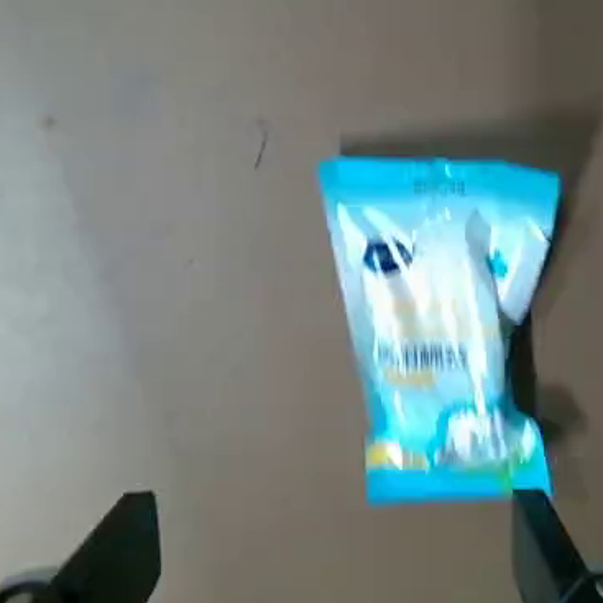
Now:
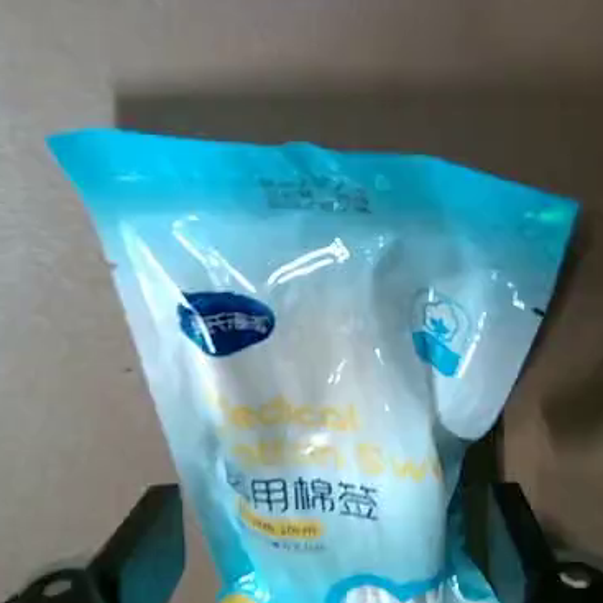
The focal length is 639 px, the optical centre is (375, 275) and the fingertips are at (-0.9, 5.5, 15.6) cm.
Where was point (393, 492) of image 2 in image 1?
[475, 350]
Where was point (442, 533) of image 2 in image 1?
[504, 376]
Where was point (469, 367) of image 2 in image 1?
[512, 273]
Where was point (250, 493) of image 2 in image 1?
[394, 359]
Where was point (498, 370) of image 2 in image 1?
[528, 275]
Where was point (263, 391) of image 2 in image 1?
[404, 297]
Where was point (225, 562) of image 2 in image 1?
[373, 418]
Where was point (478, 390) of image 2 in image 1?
[519, 287]
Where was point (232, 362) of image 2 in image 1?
[389, 282]
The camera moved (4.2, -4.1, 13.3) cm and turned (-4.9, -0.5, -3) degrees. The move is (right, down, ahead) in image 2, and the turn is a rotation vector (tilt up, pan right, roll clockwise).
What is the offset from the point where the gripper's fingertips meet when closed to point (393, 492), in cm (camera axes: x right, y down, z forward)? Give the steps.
In image 1: (475, 350)
Lens distortion: small
Without the rotation = (475, 350) rotated by (4.9, 0.5, 3) degrees = (477, 300)
Disparity in y = 300 - 492 = -192 px
Pixels from centre = 300 - 275 = 25 px
Depth = (focal length * move down - pixels from centre * move ahead) / disparity = (639 * (-4.1) - 25 * 13.3) / (-192) = (-2619.9 - 332.5) / (-192) = -2952.4 / (-192) = 15.4 cm
Right of the camera = (x - centre x) * depth / focal length = (393 - 375) * 15.4 / 639 = 0.4 cm
Down from the camera = (y - centre y) * depth / focal length = (492 - 275) * 15.4 / 639 = 5.2 cm
From the fingertips = (right, down, depth) - fingertips = (0.4, 5.2, 15.4) - (-0.9, 5.5, 15.6) = (1.3, -0.3, -0.2) cm
Between the fingers? yes
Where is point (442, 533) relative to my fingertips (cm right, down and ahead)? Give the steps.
In image 1: (504, 376)
Lens distortion: small
Without the rotation = (504, 376) rotated by (4.9, 0.5, 3) degrees = (504, 327)
Disparity in y = 327 - 533 = -206 px
Pixels from centre = 327 - 275 = 52 px
Depth = (focal length * move down - pixels from centre * move ahead) / disparity = (639 * (-4.1) - 52 * 13.3) / (-206) = (-2619.9 - 691.6) / (-206) = -3311.5 / (-206) = 16.1 cm
Right of the camera = (x - centre x) * depth / focal length = (442 - 375) * 16.1 / 639 = 1.7 cm
Down from the camera = (y - centre y) * depth / focal length = (533 - 275) * 16.1 / 639 = 6.5 cm
From the fingertips = (right, down, depth) - fingertips = (1.7, 6.5, 16.1) - (-0.9, 5.5, 15.6) = (2.6, 1.0, 0.5) cm
Between the fingers? maybe
